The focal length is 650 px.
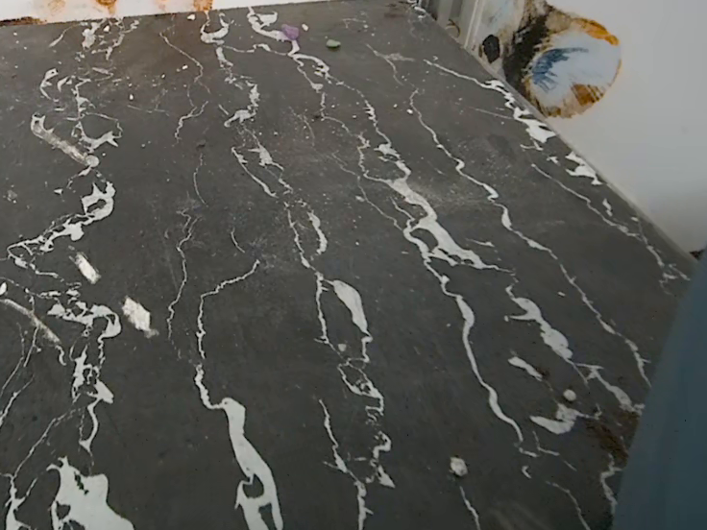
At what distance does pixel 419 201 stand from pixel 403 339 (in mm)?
83

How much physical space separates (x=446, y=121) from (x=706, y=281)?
234 mm

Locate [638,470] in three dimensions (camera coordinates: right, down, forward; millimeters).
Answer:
(66, 46, 198)

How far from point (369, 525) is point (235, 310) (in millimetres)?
88

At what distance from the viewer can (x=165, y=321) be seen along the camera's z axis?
0.829 ft

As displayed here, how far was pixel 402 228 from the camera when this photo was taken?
0.316 metres

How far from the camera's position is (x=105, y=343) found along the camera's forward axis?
0.788ft

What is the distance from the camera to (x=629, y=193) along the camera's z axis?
17.29 inches

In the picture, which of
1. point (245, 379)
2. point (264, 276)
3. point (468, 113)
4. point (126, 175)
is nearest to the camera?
point (245, 379)

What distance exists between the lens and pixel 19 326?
23.6 centimetres

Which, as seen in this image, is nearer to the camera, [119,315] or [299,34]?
[119,315]

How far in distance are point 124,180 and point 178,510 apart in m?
0.161

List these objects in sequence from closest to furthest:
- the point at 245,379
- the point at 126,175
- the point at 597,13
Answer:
the point at 245,379 → the point at 126,175 → the point at 597,13

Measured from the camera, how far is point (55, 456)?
0.207 m

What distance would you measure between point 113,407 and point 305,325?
81mm

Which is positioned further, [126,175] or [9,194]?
[126,175]

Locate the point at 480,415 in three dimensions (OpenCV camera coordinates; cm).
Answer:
(3.9, 4.6, 25.3)

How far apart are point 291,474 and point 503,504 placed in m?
0.064

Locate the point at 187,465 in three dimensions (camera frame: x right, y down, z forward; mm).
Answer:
(-55, 62, 216)

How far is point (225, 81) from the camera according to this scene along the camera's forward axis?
0.388 meters

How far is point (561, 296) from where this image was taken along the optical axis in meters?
0.302

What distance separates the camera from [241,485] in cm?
21.6

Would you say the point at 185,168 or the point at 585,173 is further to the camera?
the point at 585,173
